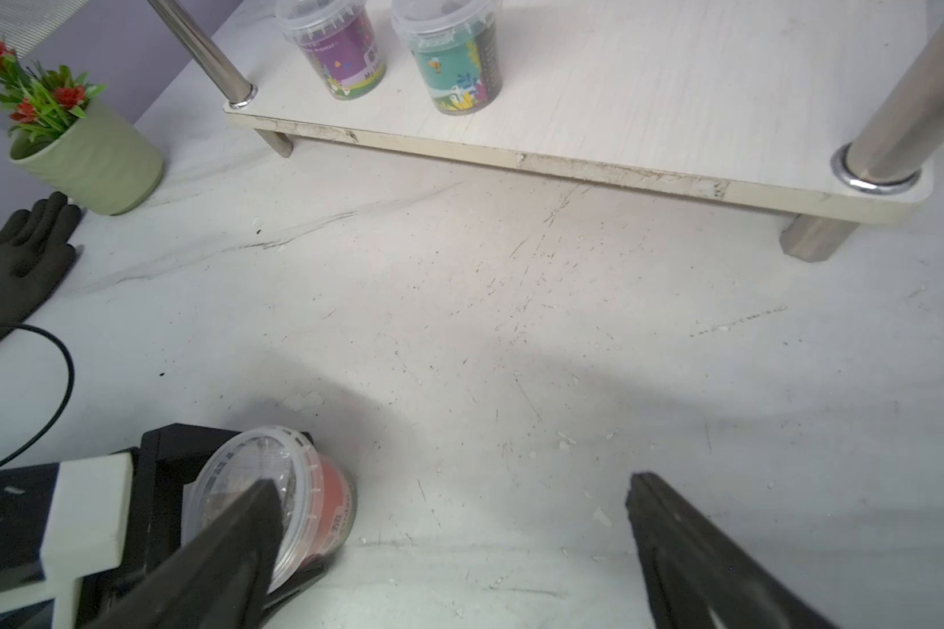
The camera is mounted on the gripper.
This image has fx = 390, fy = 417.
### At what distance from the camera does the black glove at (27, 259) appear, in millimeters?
Depth: 432 millimeters.

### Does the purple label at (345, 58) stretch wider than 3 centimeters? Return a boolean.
True

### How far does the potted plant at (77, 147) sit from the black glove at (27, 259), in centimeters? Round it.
Looks like 15 centimeters.

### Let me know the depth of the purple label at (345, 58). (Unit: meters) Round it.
It's 0.30 meters away.

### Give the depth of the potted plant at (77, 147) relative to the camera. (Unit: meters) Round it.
Roughly 0.39 meters from the viewpoint.

